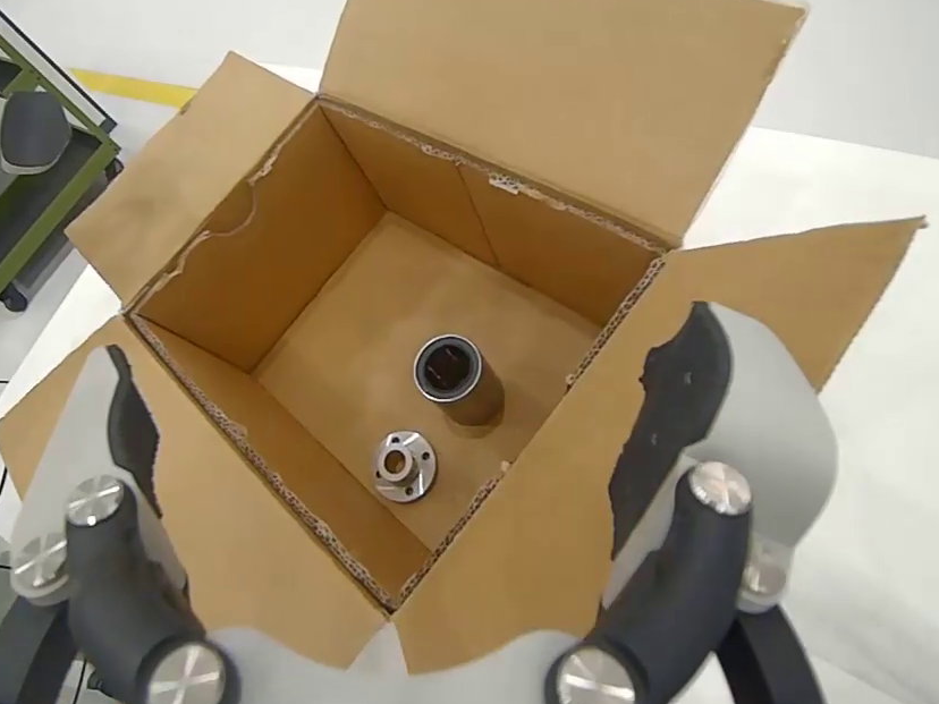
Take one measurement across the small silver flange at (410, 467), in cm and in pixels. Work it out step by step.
True span ≈ 4.9 cm
Edges: (373, 467), (436, 467)
Apparent span = 436 - 373 = 63 px
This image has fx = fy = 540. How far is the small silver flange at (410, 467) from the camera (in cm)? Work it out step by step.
Distance from the camera = focal length · true span / apparent span = 540 · 4.9 / 63 = 42.0 cm
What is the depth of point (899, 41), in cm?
111.4
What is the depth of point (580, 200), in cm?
29.6
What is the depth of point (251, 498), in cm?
30.3
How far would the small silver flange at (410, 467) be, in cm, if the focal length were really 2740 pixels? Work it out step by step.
Distance from the camera = focal length · true span / apparent span = 2740 · 4.9 / 63 = 213.1 cm
